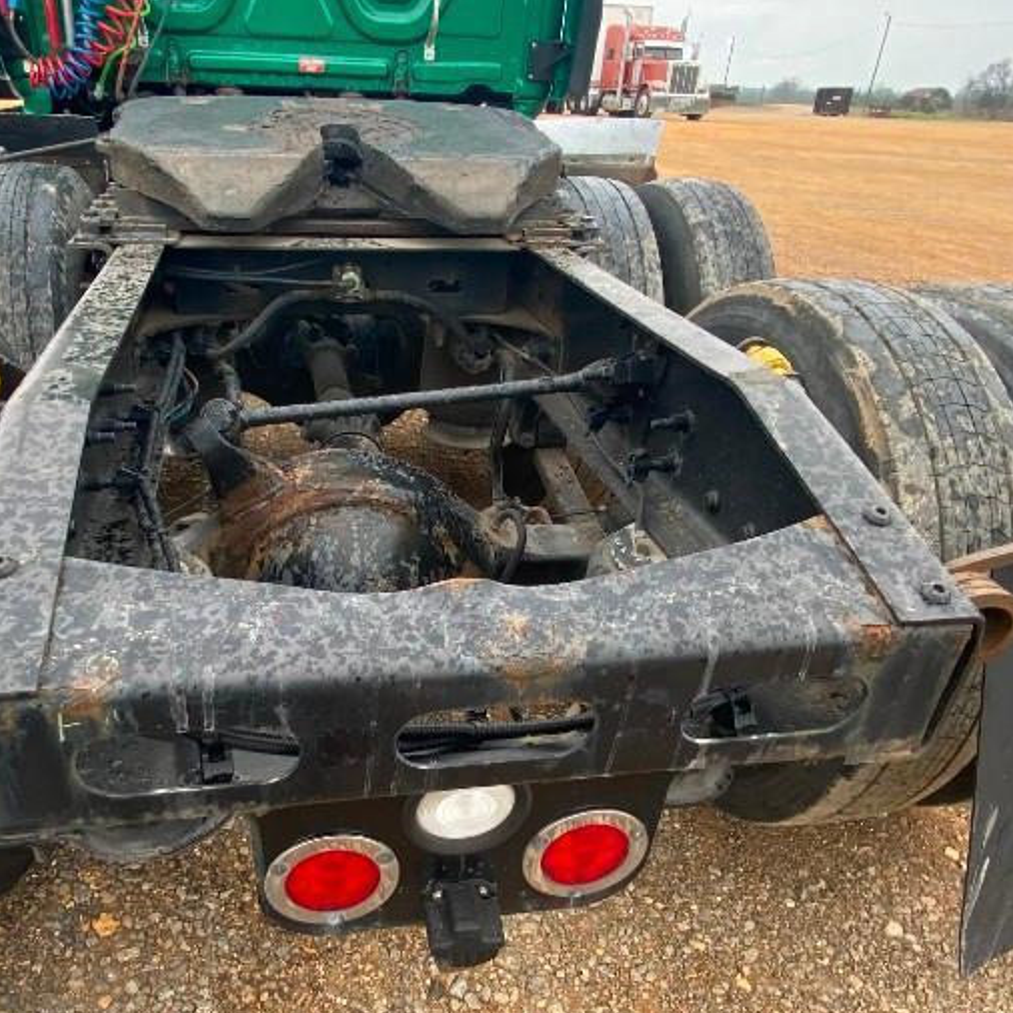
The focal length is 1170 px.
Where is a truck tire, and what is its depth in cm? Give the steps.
Position in the image: (917, 465)
Edges: (887, 287), (887, 813)
Size in pixels = 813 − 287 = 526 px
Physical size ≈ 92.4 cm
Distance from the camera = focal length × physical size / size in pixels = 1170 × 92.4 / 526 = 205.5 cm
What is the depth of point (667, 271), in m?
3.934
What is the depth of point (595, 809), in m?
1.646
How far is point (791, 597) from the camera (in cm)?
151.1
